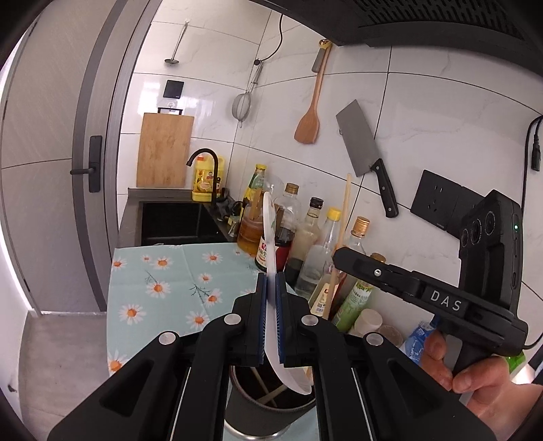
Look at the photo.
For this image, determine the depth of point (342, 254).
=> 16.1 centimeters.
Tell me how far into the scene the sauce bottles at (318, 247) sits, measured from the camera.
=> 49.7 centimeters.
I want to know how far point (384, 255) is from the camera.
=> 40.1 centimeters.
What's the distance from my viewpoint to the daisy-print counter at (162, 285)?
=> 44.2 centimeters.
